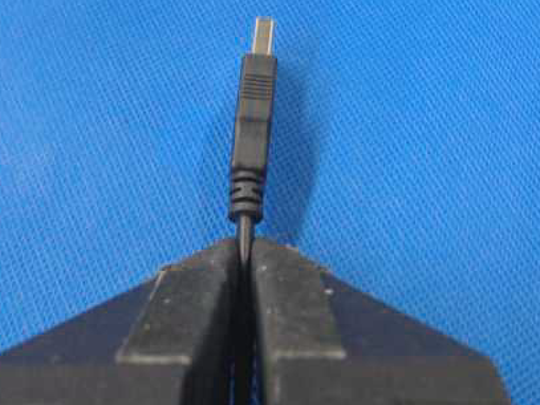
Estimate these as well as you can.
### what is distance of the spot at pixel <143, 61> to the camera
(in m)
around 0.186 m

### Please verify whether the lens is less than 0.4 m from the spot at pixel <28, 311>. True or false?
true

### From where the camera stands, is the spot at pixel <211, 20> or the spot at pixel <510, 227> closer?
the spot at pixel <510, 227>

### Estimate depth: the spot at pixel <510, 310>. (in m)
around 0.153 m

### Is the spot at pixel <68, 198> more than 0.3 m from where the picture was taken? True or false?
false

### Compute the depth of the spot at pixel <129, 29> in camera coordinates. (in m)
around 0.190 m

